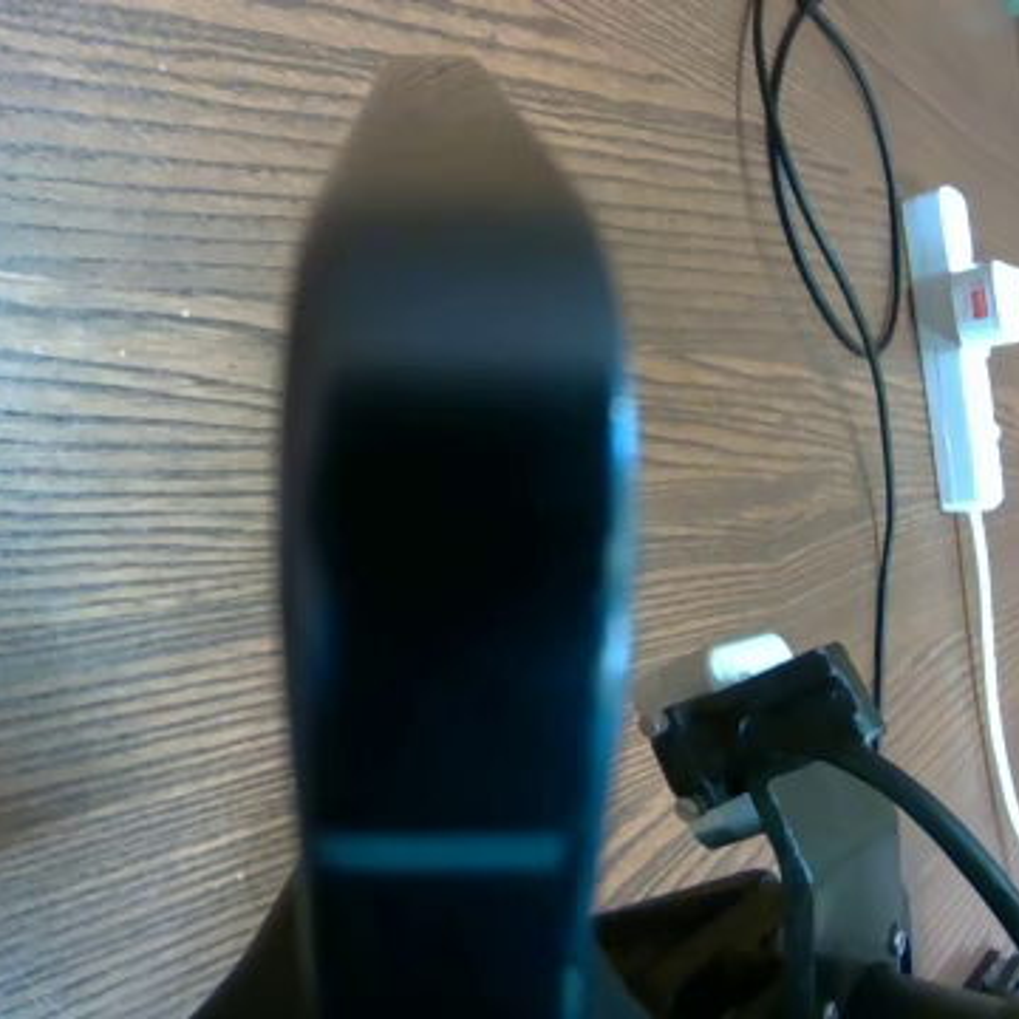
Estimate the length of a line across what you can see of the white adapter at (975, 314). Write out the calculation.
Real size ≈ 20.0 cm
Endpoints: (959, 194), (1001, 499)
Apparent size = sqrt((1001 - 959)^2 + (499 - 194)^2) = 308 px
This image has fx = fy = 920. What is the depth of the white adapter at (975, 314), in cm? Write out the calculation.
Depth = focal length * real size / apparent size = 920 * 20.0 / 308 = 59.7 cm
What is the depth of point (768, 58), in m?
0.46
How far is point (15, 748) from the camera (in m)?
0.18
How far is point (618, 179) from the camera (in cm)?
35.2
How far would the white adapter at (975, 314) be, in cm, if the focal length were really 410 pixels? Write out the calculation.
Depth = focal length * real size / apparent size = 410 * 20.0 / 308 = 26.6 cm
